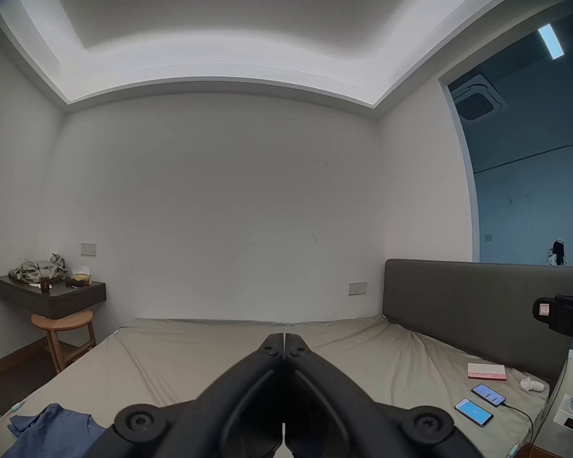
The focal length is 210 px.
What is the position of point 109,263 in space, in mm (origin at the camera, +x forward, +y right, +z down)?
(1200, -1328, 229)

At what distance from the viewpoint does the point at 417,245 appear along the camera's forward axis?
135.4 cm

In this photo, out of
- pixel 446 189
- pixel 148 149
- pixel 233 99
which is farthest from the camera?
pixel 233 99

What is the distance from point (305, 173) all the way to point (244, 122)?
0.637m

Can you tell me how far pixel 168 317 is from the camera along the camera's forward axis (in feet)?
4.154

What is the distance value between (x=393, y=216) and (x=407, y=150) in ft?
1.864

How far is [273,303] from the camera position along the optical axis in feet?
4.728

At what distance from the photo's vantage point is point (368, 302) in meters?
1.601

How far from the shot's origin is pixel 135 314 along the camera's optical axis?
120.8cm

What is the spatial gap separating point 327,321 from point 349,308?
0.736 ft

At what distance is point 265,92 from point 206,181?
913 millimetres

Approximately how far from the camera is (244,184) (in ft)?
4.868

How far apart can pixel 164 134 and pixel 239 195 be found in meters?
0.813

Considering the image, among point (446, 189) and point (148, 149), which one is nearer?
point (446, 189)

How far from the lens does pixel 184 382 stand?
0.615 meters

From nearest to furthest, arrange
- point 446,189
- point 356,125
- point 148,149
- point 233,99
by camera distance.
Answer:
point 446,189 → point 148,149 → point 233,99 → point 356,125

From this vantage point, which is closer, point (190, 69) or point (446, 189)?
point (446, 189)

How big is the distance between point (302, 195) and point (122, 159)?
1.481 m

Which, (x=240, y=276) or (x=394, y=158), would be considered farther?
(x=394, y=158)

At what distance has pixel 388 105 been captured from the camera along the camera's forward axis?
1.576m

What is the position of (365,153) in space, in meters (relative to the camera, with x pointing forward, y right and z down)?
(1.746, 0.709, -0.684)

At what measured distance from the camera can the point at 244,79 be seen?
142.4cm

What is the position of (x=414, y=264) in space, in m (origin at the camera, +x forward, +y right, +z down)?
(1.282, 0.892, 0.233)
